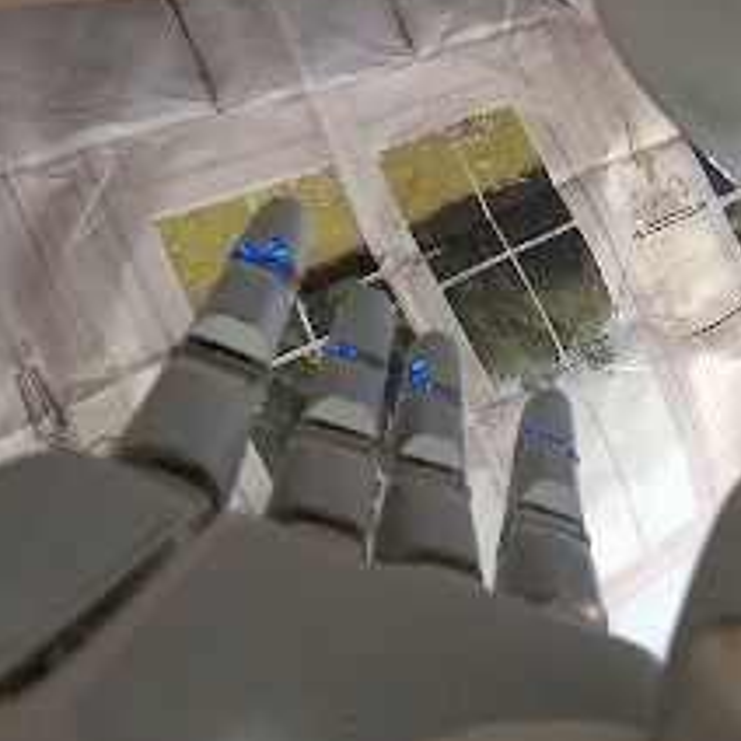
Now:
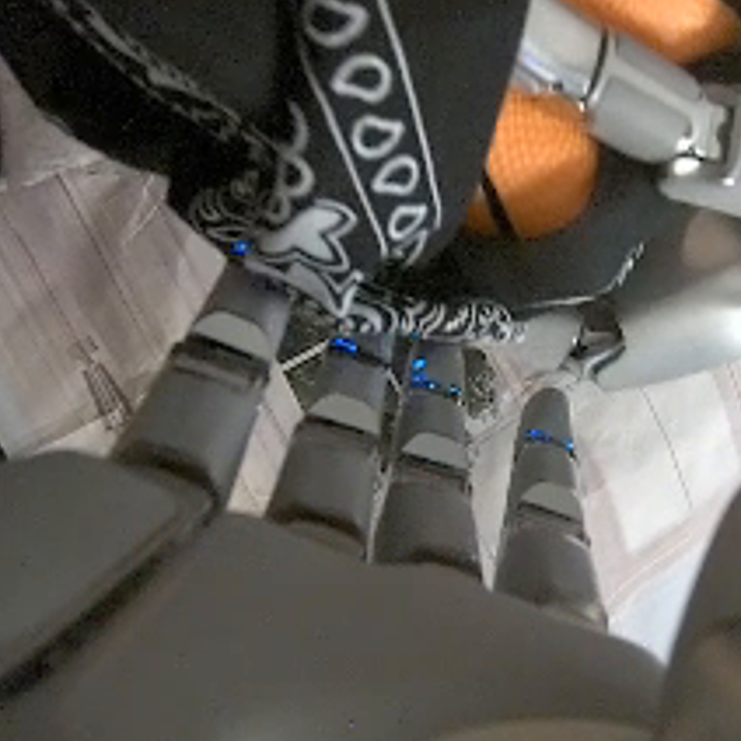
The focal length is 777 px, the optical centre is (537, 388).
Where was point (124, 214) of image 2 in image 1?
[69, 218]
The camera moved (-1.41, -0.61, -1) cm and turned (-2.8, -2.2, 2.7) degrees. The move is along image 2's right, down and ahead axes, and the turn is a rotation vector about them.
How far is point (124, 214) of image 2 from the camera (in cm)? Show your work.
Match in image 1: (69, 218)
Lens distortion: small, but non-square pixels can throw off triangulation
Depth ≈ 58.7 cm
